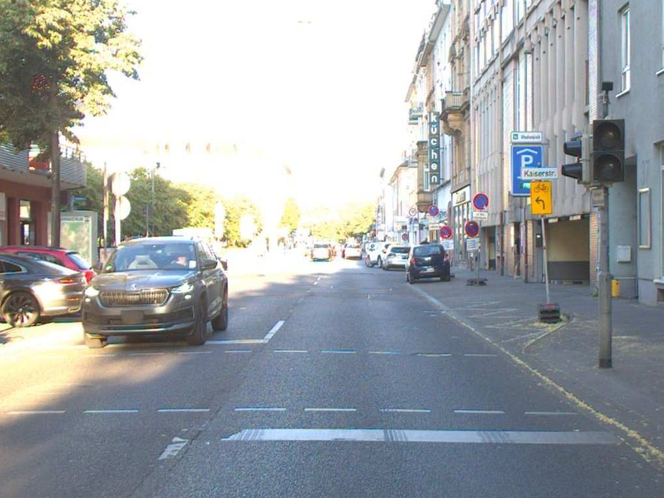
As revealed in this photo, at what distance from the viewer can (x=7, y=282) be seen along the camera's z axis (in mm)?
21139

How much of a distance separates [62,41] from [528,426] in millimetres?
19112

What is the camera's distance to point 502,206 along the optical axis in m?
45.4

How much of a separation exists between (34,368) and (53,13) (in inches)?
516

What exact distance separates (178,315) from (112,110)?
42.2 feet

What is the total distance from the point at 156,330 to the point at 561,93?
19481mm

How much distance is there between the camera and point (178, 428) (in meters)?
9.09

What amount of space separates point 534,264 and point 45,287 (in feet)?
68.3

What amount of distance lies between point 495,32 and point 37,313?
31.9 m

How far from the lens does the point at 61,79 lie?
2868cm

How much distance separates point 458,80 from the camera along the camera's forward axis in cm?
6248

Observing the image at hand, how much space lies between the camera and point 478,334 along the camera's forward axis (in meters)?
18.7

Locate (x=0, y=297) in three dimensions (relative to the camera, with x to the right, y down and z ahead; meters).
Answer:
(-6.51, 0.92, 21.11)

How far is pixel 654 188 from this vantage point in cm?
2192

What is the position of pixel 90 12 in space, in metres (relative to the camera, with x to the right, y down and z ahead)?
(-5.96, -5.60, 26.43)

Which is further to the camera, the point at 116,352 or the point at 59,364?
the point at 116,352

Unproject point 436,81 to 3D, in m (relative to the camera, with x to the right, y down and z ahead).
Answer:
(7.74, -11.80, 77.37)

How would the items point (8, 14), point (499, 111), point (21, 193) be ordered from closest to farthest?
1. point (8, 14)
2. point (21, 193)
3. point (499, 111)

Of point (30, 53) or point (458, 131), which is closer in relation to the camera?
point (30, 53)

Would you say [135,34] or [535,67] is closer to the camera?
[135,34]

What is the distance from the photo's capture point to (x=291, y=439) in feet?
27.7

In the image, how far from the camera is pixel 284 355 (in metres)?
14.6

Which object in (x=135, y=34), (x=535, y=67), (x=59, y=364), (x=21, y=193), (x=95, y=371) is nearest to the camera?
(x=95, y=371)
